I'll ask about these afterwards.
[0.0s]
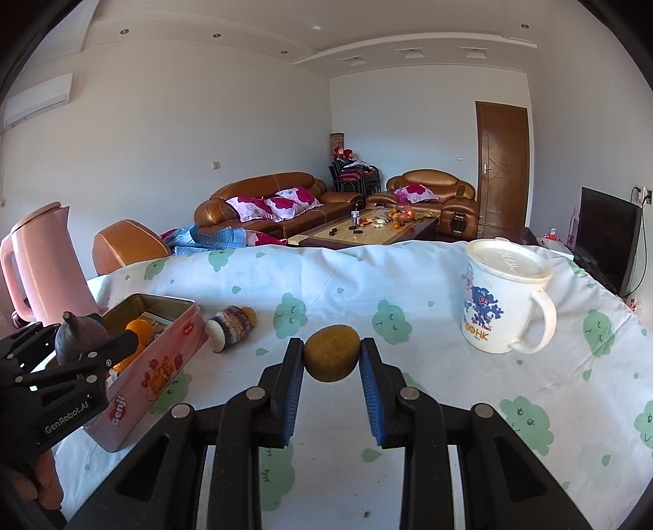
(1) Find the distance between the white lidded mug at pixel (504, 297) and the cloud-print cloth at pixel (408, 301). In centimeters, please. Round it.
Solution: 13
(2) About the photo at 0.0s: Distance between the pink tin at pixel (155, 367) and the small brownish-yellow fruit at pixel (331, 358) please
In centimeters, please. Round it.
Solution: 20
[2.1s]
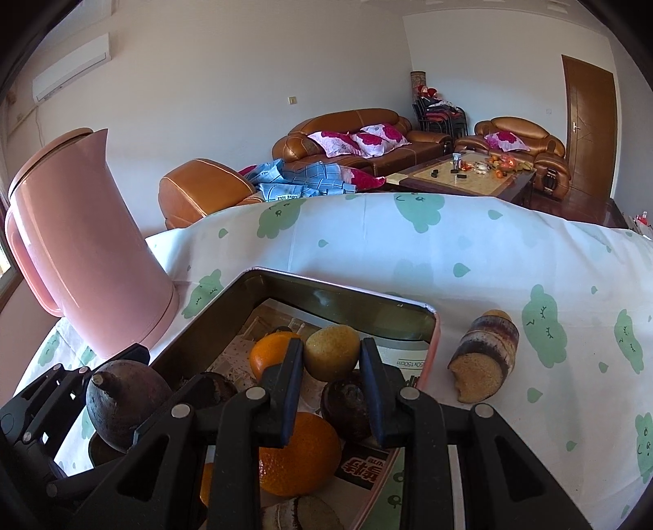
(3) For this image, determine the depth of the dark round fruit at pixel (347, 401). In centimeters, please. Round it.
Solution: 12
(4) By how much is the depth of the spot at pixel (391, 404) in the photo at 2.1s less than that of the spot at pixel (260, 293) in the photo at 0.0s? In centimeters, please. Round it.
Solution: 25
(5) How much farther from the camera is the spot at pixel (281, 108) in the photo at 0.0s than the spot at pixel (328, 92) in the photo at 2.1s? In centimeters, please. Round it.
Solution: 70
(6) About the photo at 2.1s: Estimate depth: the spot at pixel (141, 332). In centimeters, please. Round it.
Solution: 20
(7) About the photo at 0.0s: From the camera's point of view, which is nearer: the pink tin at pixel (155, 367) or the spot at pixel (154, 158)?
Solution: pink tin at pixel (155, 367)
